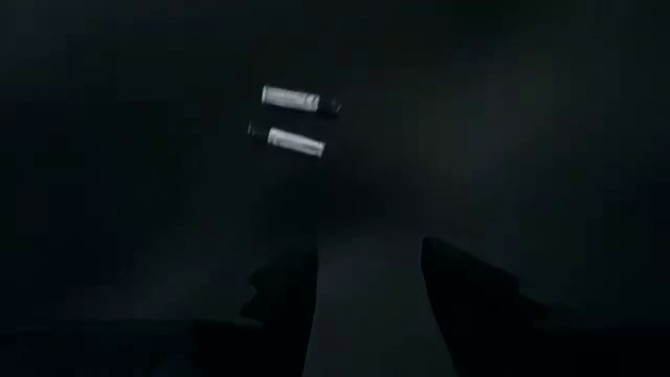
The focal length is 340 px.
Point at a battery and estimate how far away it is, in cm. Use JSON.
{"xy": [287, 98], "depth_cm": 18.5}
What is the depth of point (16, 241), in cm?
19.3
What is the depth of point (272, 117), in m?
0.192
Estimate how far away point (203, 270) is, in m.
0.197
